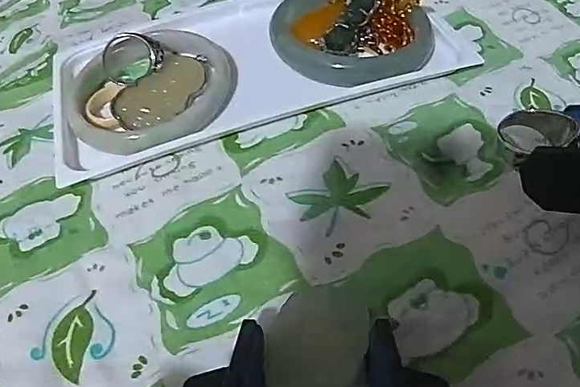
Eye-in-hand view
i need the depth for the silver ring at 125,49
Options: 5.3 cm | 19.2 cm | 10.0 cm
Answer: 19.2 cm
